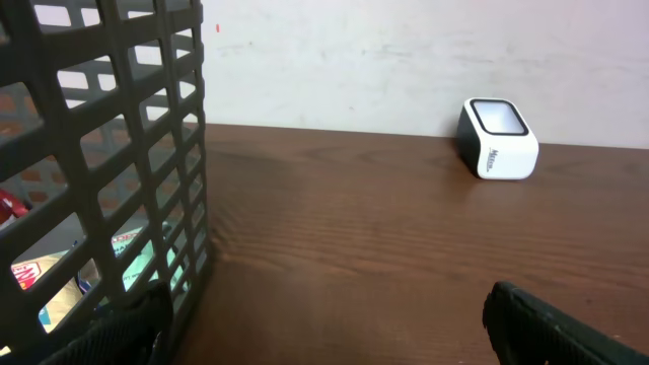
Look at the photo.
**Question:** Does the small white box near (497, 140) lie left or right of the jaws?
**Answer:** right

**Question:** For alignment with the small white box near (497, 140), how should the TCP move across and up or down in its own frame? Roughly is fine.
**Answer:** 24 centimeters to the right, 8 centimeters down

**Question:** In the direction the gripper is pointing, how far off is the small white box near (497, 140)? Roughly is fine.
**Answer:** 37 centimeters

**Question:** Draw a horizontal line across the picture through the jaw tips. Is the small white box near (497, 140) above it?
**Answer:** yes

